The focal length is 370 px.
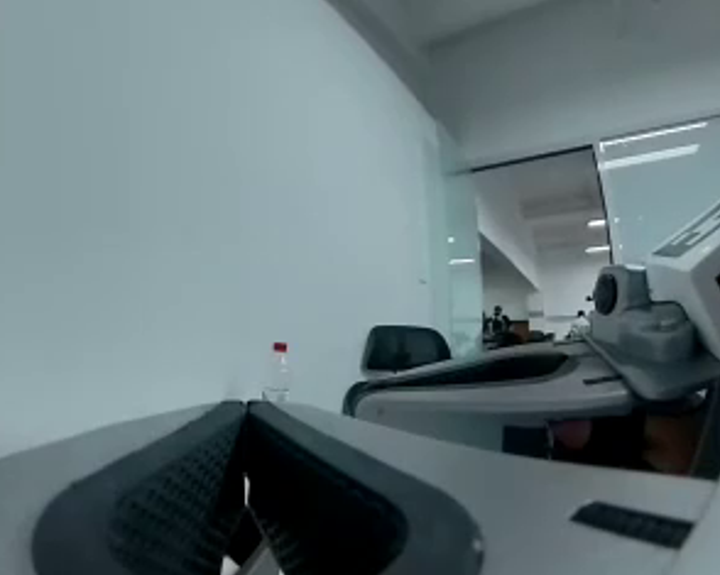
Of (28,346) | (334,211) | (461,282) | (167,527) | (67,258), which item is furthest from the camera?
(461,282)

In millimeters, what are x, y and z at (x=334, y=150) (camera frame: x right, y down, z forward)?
(-76, -486, 1271)

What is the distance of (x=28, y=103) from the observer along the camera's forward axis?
1.379 feet

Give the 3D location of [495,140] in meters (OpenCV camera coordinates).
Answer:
(1.028, -1.021, 2.625)

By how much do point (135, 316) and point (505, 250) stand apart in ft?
15.366

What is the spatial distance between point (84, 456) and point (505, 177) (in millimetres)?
4625

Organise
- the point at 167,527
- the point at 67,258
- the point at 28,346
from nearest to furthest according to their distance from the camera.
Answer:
the point at 167,527 → the point at 28,346 → the point at 67,258

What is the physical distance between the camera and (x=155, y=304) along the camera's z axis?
67.6cm

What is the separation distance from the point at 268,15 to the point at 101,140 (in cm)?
78.5

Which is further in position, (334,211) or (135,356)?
(334,211)

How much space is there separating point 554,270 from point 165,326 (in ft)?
20.819

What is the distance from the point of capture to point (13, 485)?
0.043 m

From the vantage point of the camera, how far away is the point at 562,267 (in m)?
5.928

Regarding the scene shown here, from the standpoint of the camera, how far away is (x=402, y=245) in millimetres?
1734

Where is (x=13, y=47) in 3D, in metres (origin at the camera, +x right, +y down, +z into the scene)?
(-0.595, -0.424, 0.376)

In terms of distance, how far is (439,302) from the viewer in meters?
2.123

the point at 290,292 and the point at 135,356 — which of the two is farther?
the point at 290,292

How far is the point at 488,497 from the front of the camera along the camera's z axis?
6.7 cm

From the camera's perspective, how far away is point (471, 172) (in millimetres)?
2703

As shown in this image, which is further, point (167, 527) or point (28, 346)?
point (28, 346)

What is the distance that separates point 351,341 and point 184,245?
0.737 meters

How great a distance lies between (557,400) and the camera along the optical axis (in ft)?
0.389

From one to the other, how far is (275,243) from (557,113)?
2.448 meters
